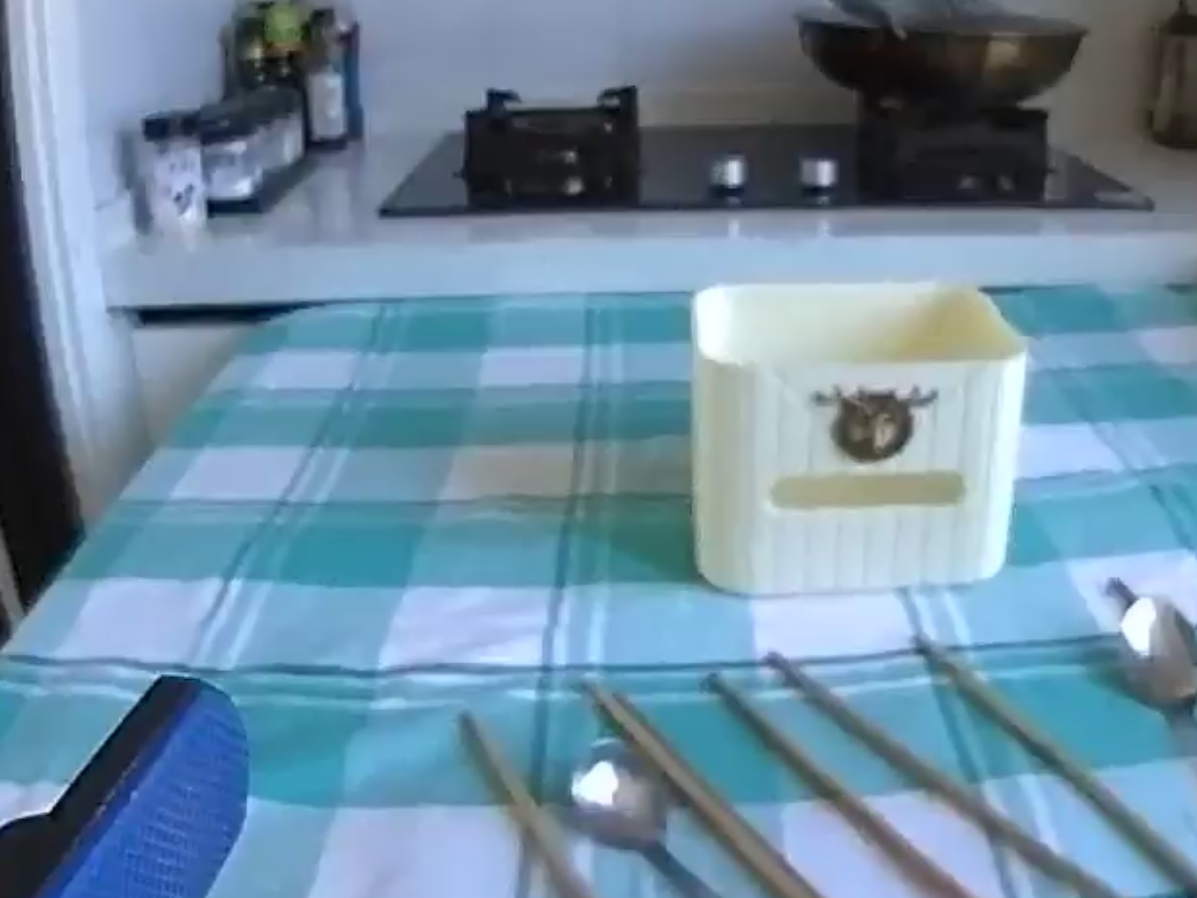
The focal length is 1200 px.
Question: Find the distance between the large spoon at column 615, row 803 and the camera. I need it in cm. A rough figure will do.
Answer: 42 centimeters

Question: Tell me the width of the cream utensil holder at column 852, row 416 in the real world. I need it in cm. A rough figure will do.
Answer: 16 centimeters

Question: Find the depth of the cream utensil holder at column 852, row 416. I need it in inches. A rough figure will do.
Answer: 22 inches

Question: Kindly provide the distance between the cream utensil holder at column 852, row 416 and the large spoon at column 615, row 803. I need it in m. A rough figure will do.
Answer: 0.22 meters

